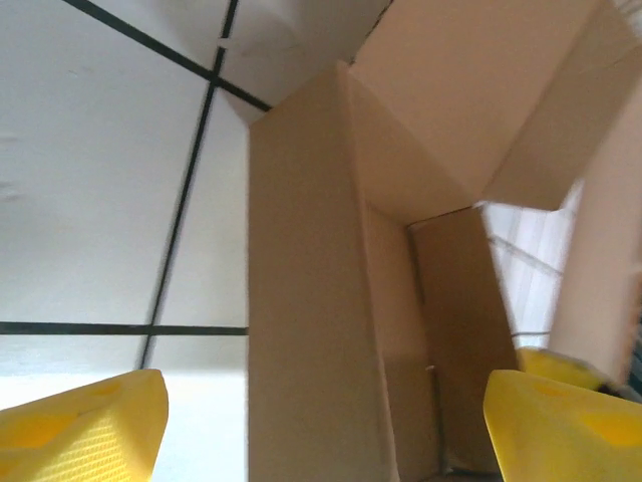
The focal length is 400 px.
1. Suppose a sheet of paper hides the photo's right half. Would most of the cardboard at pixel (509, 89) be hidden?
yes
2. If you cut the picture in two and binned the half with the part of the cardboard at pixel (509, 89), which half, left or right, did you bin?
right
